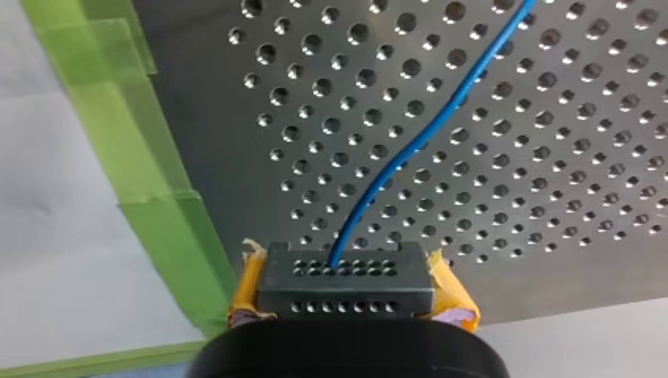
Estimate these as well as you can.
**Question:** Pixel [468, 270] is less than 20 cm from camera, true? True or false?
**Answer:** false

